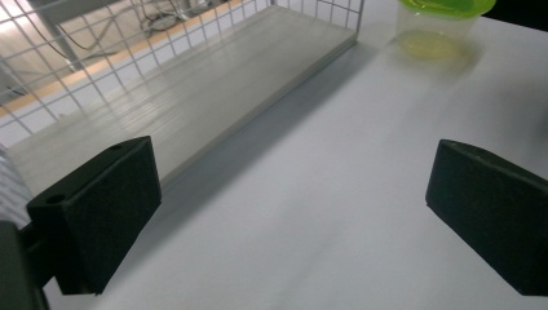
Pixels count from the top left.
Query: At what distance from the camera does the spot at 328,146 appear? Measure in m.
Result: about 0.270 meters
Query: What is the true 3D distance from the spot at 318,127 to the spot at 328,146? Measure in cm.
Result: about 2.8 centimeters
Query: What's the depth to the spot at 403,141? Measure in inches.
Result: about 10.6 inches
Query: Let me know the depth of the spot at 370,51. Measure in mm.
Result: about 368 millimeters
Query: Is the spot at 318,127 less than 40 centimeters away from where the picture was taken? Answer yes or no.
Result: yes
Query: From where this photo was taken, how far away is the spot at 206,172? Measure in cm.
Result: about 25.7 centimeters
